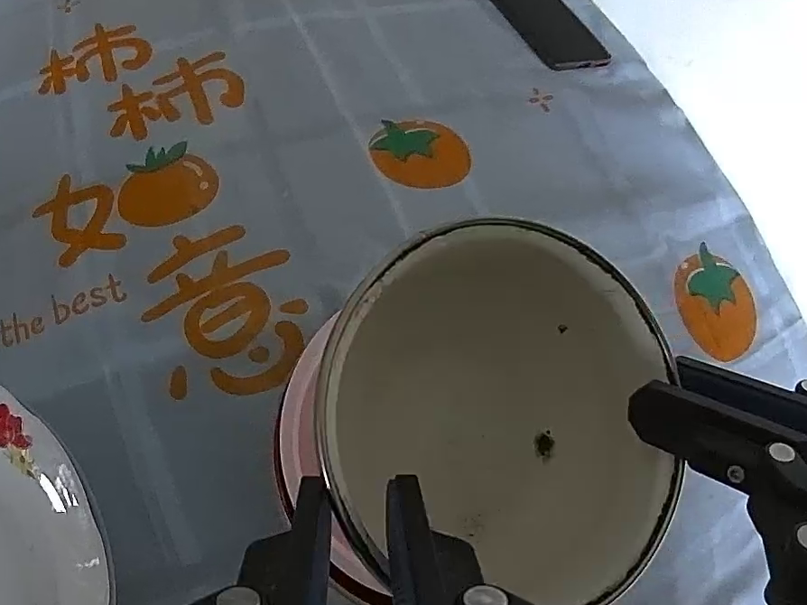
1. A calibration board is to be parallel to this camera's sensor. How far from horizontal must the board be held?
27 degrees
